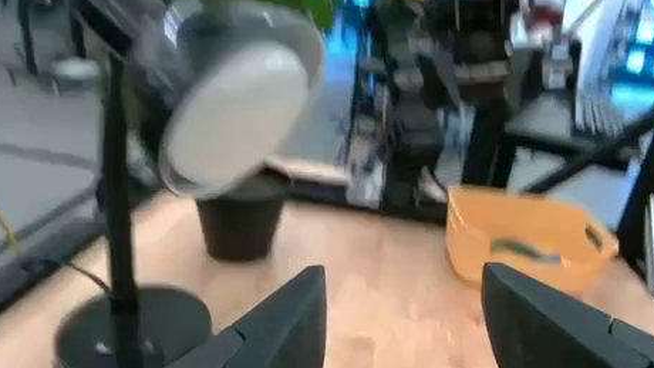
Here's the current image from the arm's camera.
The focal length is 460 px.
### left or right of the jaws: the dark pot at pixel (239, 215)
left

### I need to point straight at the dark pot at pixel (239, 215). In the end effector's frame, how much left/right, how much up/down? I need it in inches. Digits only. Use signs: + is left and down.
(5.7, 5.4)

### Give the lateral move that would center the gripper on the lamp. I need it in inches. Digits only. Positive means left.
3.3

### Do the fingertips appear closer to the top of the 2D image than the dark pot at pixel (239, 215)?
no

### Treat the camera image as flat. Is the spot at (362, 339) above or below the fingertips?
below

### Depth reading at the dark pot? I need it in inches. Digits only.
20.2

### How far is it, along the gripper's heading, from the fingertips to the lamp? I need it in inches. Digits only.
5.8

